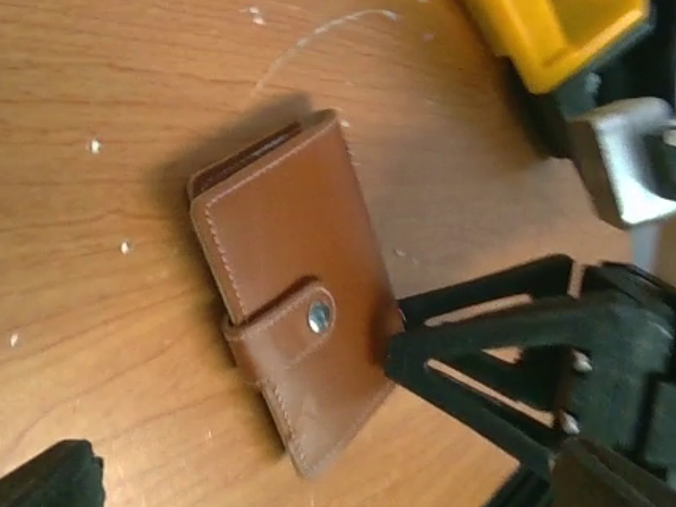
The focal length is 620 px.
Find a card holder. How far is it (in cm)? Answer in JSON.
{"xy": [279, 214], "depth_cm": 19.0}
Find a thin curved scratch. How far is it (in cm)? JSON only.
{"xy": [317, 32], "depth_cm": 23.5}
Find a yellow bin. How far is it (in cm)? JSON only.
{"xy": [550, 13], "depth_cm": 31.1}
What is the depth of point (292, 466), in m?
0.218
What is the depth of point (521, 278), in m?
0.256
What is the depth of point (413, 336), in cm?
21.5
